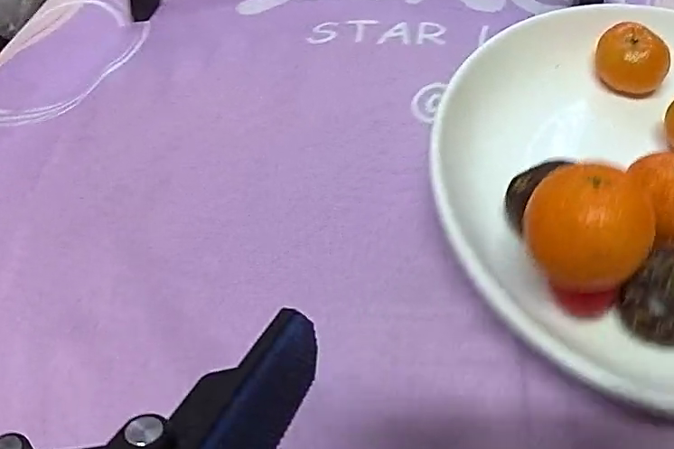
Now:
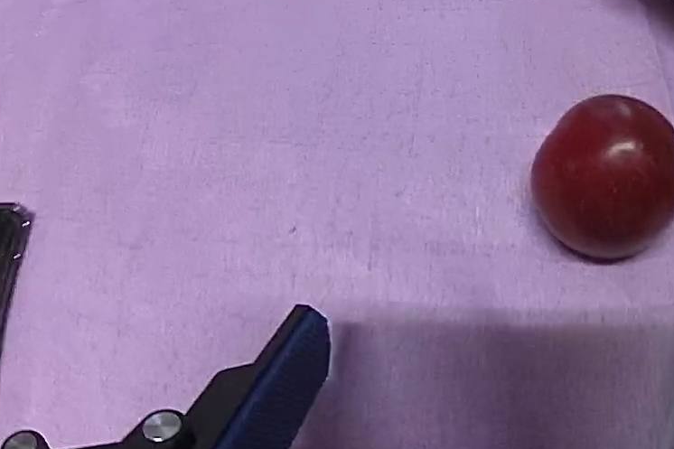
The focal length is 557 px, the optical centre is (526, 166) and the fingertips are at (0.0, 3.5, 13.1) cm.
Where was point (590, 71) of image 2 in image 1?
[458, 406]
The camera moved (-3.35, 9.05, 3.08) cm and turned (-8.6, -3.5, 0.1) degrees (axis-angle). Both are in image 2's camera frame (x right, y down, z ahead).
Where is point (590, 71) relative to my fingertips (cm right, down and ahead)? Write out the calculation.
Match in image 1: (458, 406)
Lens distortion: too large to triangulate
Depth by eye ~ 17.5 cm
Right of the camera = (x - centre x) * depth / focal length = (590 - 526) * 17.5 / 557 = 2.0 cm
Down from the camera = (y - centre y) * depth / focal length = (71 - 166) * 17.5 / 557 = -3.0 cm
From the fingertips = (right, down, depth) - fingertips = (2.0, -3.0, 17.5) - (0.0, 3.5, 13.1) = (2.0, -6.5, 4.4) cm
If I closed now, would that point be between the fingertips? no
